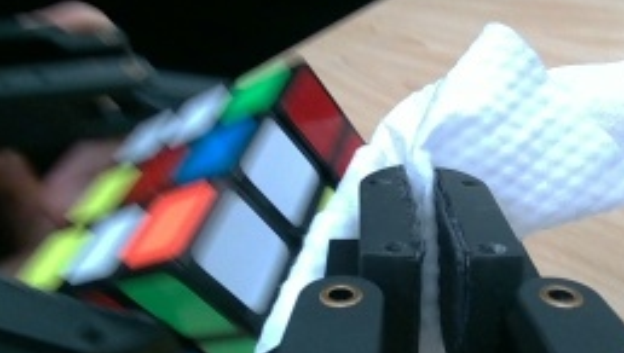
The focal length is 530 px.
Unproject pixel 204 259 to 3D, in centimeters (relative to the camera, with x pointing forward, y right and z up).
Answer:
(8.7, -1.7, -1.3)

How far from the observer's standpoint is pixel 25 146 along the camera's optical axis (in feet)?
0.51

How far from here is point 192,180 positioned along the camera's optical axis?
3.91 inches

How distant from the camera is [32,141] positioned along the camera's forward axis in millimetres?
155

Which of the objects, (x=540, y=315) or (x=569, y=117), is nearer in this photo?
(x=540, y=315)

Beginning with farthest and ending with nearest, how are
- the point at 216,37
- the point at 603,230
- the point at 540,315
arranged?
the point at 216,37 > the point at 603,230 > the point at 540,315

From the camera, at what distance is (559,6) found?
423 millimetres

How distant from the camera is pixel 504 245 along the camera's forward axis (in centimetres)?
7.0

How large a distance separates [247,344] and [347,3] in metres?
1.10

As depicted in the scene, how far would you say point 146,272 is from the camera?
0.285ft

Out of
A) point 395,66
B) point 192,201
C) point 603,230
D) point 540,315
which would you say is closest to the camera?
point 540,315

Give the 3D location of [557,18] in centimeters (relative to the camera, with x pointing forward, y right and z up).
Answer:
(40.7, 20.0, 12.9)

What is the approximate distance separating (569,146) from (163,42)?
36.15 inches

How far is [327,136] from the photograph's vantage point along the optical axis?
0.373 ft

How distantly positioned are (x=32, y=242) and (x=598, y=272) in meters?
0.22

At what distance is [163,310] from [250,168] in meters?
0.03

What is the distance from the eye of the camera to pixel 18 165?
0.17 metres

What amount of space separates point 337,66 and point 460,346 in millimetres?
413

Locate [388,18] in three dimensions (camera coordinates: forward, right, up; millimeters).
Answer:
(514, 76, 156)

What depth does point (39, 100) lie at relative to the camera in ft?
0.48

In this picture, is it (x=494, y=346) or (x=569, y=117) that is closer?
(x=494, y=346)

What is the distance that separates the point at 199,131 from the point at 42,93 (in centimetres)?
5.7

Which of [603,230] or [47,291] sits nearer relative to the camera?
[47,291]
